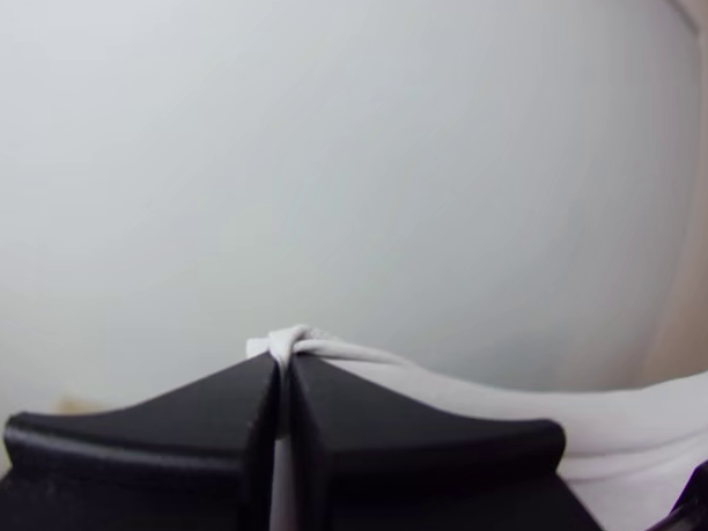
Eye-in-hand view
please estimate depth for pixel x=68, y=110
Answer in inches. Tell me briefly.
Looks like 16.7 inches.

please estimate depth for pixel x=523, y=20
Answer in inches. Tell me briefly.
Looks like 22.3 inches.

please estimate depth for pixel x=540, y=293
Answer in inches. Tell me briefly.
Looks like 29.2 inches.

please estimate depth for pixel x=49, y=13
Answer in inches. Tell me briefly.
Looks like 14.4 inches.

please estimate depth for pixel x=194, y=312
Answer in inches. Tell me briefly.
Looks like 22.2 inches.

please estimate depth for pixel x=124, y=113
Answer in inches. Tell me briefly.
Looks like 17.8 inches.

